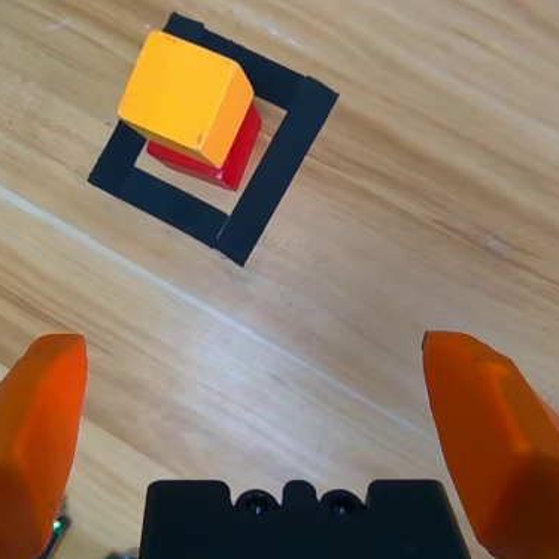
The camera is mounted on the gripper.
Would you mind estimating how wide the yellow cube at (187, 96) is?
roughly 51 mm
How far does the camera sit from the tape square at (269, 175)?
Roughly 310 mm from the viewpoint.
Work out how far the yellow cube at (187, 96) is from the camera's viewpoint.
It's 235 mm away.
